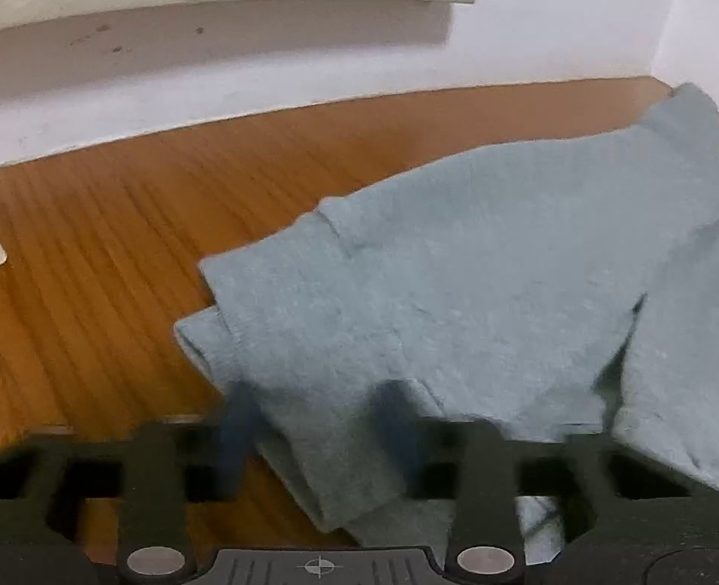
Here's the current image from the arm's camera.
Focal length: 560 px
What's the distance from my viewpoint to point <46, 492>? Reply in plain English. The estimated depth of point <46, 492> from the camera is 70 millimetres.
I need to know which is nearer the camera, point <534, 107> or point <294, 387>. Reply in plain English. Of point <534, 107> and point <294, 387>, nearest the camera position is point <294, 387>.
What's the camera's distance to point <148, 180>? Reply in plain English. Relative to the camera, point <148, 180> sits at a depth of 267 millimetres.
